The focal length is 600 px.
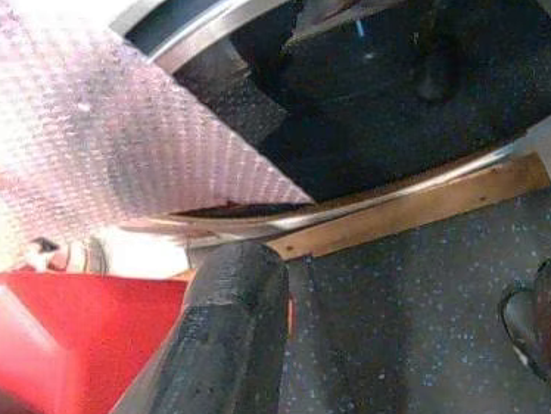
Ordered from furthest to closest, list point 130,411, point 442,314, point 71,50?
point 442,314, point 71,50, point 130,411

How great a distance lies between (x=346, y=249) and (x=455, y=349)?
0.577 ft

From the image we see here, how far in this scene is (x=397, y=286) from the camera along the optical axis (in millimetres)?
704

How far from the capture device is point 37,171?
35.7 centimetres

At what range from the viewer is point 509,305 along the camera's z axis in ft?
2.187

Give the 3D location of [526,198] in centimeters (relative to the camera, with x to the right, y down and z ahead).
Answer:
(31.2, -1.1, 71.0)

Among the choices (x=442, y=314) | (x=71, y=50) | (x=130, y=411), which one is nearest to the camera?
(x=130, y=411)

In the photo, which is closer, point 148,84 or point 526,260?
point 148,84

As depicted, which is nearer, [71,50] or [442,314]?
[71,50]

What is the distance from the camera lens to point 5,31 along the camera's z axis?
0.831 feet

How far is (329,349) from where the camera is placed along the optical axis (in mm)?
697

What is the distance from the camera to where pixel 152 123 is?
31.5 centimetres

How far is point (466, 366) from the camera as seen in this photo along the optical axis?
67.1 centimetres

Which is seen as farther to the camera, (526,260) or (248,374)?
(526,260)

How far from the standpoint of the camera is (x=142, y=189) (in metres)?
0.393

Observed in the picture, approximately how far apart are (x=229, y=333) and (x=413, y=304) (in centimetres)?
65.7

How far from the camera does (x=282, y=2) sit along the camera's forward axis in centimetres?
26.4

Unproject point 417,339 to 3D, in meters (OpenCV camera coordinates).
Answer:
(0.168, 0.157, 0.686)

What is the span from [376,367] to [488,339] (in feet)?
0.448

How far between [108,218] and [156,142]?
114 mm

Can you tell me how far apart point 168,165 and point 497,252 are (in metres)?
0.477

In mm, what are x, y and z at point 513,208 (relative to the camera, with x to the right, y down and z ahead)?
(294, 2, 709)

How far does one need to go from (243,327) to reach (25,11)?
0.720ft
